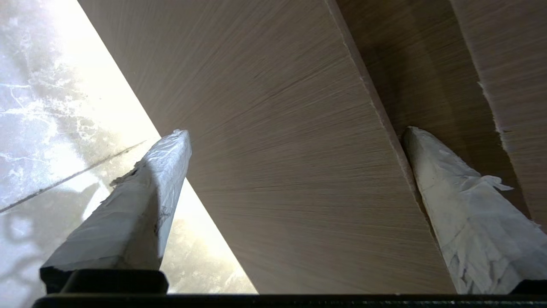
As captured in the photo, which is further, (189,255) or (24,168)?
(189,255)

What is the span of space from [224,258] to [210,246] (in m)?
0.037

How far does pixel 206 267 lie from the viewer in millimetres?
496

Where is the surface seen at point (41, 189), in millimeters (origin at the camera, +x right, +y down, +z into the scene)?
(-335, 49, 390)

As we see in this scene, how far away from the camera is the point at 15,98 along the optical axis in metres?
0.384

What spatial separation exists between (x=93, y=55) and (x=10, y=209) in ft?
0.828

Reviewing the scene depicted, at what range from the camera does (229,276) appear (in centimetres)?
51.6

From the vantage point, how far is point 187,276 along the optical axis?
18.81 inches

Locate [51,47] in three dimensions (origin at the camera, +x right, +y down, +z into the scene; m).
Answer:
(-0.338, -0.163, 0.409)

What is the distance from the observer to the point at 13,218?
37.3 centimetres

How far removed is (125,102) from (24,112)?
13.1 cm

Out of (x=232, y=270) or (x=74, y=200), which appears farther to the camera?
(x=232, y=270)

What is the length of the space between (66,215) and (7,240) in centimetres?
6.7

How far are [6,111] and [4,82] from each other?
4.1cm

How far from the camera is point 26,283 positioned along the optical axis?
0.373 meters

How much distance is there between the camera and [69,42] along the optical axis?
0.421 meters

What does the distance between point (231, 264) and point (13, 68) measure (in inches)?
18.10

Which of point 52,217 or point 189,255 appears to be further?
point 189,255

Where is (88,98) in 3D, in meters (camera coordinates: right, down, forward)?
(-0.293, -0.090, 0.428)

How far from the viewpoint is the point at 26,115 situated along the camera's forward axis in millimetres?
388

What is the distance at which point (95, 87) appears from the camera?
17.07 inches
